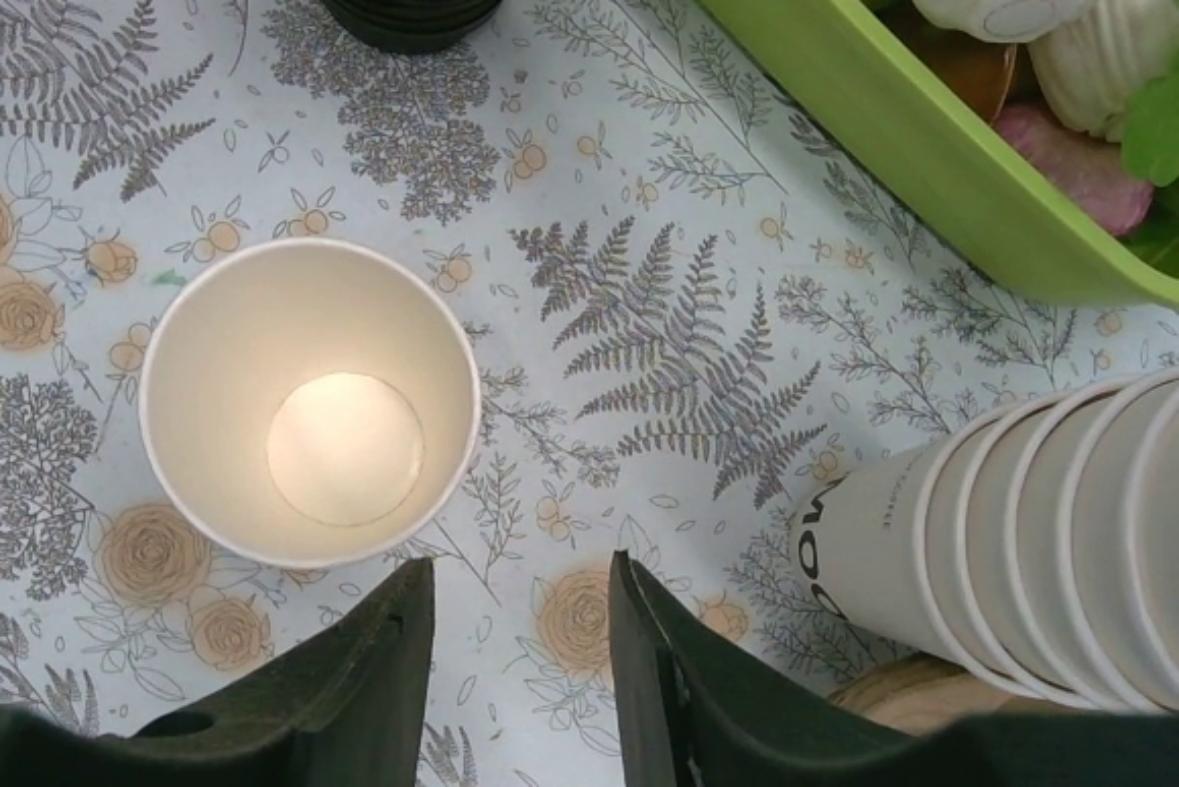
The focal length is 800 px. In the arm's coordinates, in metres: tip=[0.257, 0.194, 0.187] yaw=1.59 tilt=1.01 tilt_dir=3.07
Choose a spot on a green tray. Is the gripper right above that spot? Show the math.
Green tray: pixel (810, 33)
Spot straight below the gripper: (466, 580)
Offset right in the picture ≈ 0.125 m
Offset up in the picture ≈ 0.208 m
Picture right, in the arm's axes = (cos(yaw), sin(yaw)) = (cos(1.59), sin(1.59)) = (-0.019, 1.000)
Picture up, in the arm's axes = (-sin(yaw), cos(yaw)) = (-1.000, -0.019)
Move = offset right × picture right + offset up × picture up = 0.125 × (-0.019, 1.000) + 0.208 × (-1.000, -0.019) = (-0.210, 0.121) m
Goal = tip + move = (0.257, 0.194) + (-0.210, 0.121) = (0.047, 0.315) m
Distance to move = √((-0.210)² + 0.121²) = 0.242 m
Lined up (within 0.02 m)? 0.242 ≥ 0.02, so no
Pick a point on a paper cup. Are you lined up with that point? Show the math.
Paper cup: pixel (1031, 627)
Spot straight below the gripper: (466, 580)
Offset right in the picture ≈ 0.130 m
Offset up in the picture ≈ -0.012 m
Picture right, in the arm's axes = (cos(yaw), sin(yaw)) = (cos(1.59), sin(1.59)) = (-0.019, 1.000)
Picture up, in the arm's axes = (-sin(yaw), cos(yaw)) = (-1.000, -0.019)
Move = offset right × picture right + offset up × picture up = 0.130 × (-0.019, 1.000) + (-0.012) × (-1.000, -0.019) = (0.010, 0.130) m
Goal = tip + move = (0.257, 0.194) + (0.010, 0.130) = (0.267, 0.324) m
Distance to move = √(0.010² + 0.130²) = 0.130 m
Lined up (within 0.02 m)? 0.130 ≥ 0.02, so no
